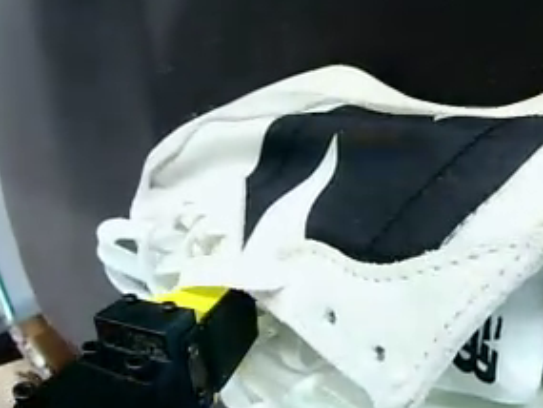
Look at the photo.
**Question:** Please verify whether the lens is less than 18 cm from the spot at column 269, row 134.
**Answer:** yes

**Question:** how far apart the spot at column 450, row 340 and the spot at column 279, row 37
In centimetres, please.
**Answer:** 15.8 cm

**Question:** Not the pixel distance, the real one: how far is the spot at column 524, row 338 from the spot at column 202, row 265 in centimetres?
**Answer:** 8.0 cm

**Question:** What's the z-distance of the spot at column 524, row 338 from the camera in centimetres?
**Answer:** 7.1 cm

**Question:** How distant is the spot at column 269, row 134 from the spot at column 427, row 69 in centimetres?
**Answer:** 7.2 cm

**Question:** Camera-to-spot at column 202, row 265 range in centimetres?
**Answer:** 10.8 cm

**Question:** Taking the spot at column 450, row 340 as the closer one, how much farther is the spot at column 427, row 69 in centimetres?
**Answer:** 8.1 cm

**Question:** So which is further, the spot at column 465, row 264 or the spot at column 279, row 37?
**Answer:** the spot at column 279, row 37

